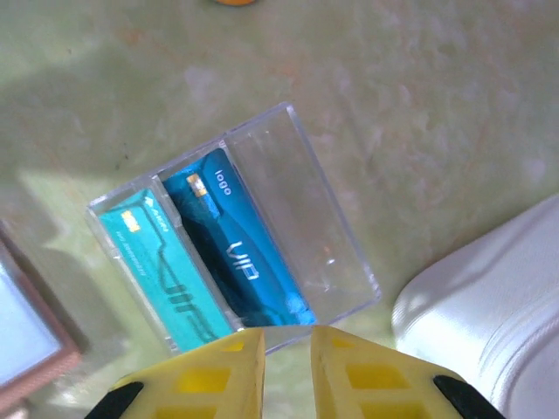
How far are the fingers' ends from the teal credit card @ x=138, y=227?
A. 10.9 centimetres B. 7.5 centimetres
A.
